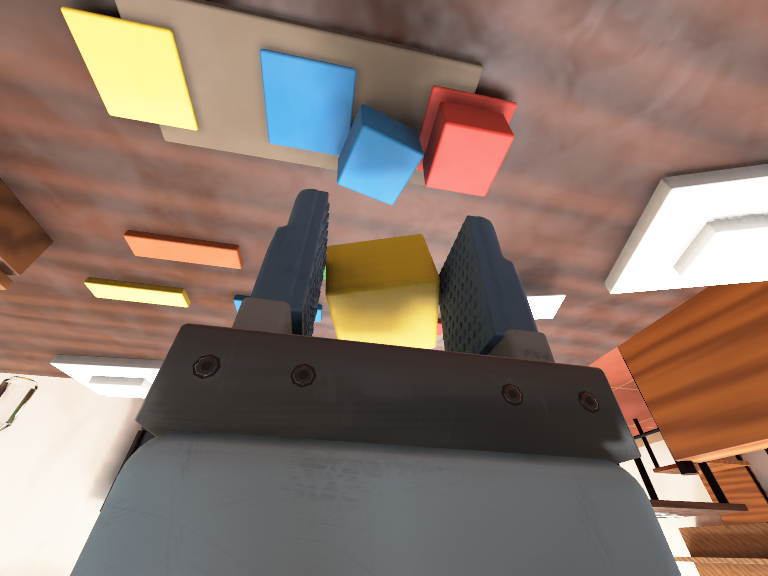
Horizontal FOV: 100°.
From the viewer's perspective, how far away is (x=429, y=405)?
0.06 metres

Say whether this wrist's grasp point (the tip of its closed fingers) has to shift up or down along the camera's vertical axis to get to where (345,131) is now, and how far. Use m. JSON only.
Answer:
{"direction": "up", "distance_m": 0.094}

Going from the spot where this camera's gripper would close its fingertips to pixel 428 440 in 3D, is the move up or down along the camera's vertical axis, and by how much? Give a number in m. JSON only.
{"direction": "down", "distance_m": 0.047}

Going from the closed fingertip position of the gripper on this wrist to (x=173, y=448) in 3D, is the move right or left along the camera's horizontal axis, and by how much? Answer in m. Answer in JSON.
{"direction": "left", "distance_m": 0.036}

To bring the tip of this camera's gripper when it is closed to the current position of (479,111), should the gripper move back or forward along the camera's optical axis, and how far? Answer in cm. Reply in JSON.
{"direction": "forward", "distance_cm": 8.3}

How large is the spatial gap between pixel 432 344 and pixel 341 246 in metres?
0.06

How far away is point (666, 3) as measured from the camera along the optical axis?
0.19 metres

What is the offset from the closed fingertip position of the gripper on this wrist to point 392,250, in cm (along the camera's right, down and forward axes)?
(0.1, 0.2, 1.1)

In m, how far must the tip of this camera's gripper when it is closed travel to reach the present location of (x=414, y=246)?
0.02

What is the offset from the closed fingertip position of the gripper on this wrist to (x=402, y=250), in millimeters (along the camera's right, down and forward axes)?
(6, 3, 11)

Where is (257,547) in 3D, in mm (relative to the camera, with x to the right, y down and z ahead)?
(-18, 36, 44)

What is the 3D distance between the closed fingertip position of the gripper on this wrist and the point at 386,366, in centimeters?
7.3

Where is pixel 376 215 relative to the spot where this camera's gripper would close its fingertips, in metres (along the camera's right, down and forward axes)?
(-0.010, -0.050, 0.176)

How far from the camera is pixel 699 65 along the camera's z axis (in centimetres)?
20.9

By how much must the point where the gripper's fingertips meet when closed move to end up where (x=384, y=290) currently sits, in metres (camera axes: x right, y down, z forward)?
(-0.002, 0.020, -0.004)

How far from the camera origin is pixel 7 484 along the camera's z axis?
1272 mm

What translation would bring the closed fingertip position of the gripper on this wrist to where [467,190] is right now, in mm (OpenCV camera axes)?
(57, -51, 99)

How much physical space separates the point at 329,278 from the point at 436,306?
0.152ft

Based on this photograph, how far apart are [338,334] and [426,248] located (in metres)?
0.05

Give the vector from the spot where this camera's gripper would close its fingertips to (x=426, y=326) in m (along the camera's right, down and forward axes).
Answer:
(0.017, 0.036, 0.014)
